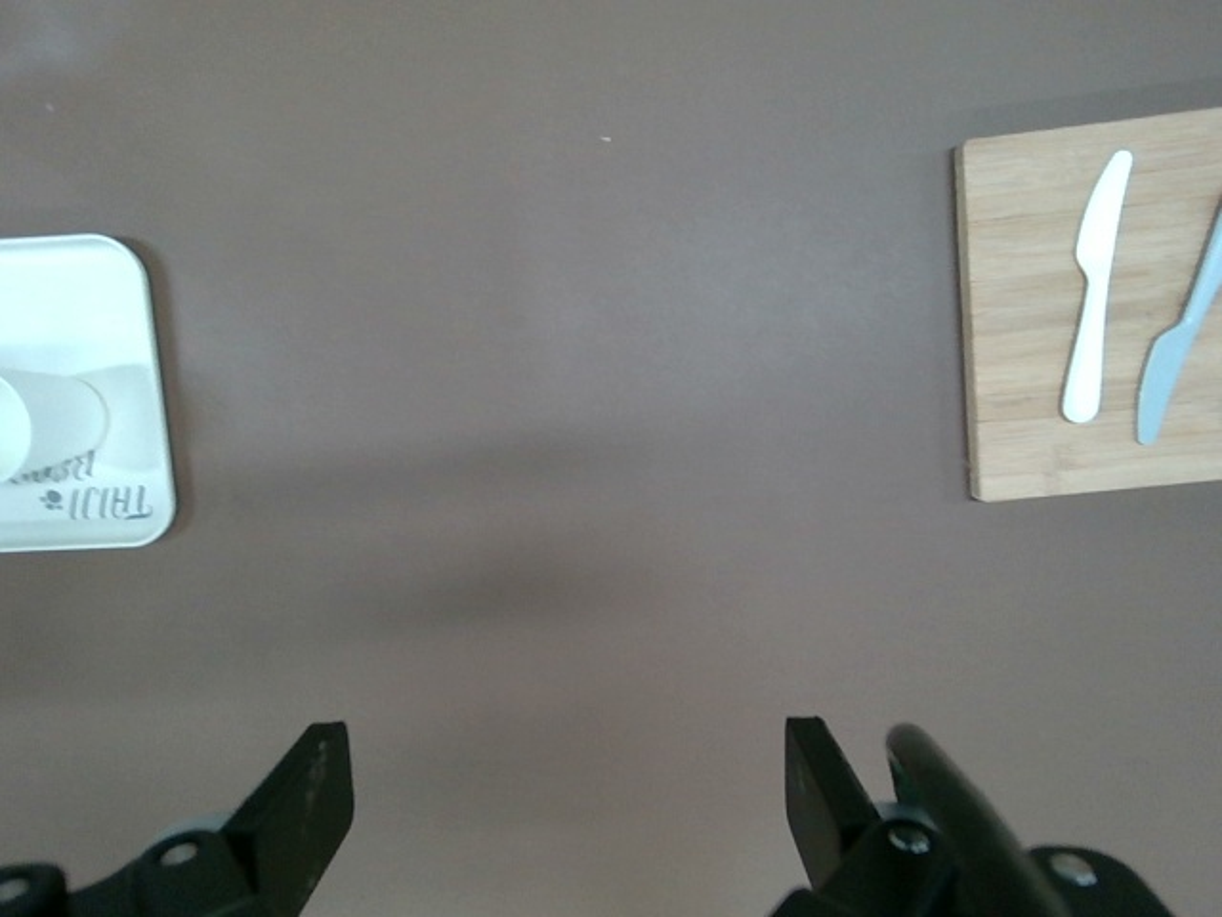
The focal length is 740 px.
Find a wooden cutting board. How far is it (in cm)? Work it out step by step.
Location: (1024, 182)
Endpoints: (1087, 127), (1104, 489)
Span in the image = sqrt((1104 - 1087)^2 + (489 - 127)^2) = 362 px
Physical span ≈ 23.7 cm
Distance from the camera = focal length * physical span / span in the image = 740 * 23.7 / 362 = 48.4 cm
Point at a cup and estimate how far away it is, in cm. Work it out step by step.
Location: (52, 415)
Endpoints: (53, 375), (53, 465)
Span in the image = 465 - 375 = 90 px
Physical span ≈ 5.9 cm
Distance from the camera = focal length * physical span / span in the image = 740 * 5.9 / 90 = 48.5 cm
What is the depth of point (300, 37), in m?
0.490
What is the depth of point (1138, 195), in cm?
47.1
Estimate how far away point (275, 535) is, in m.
0.537
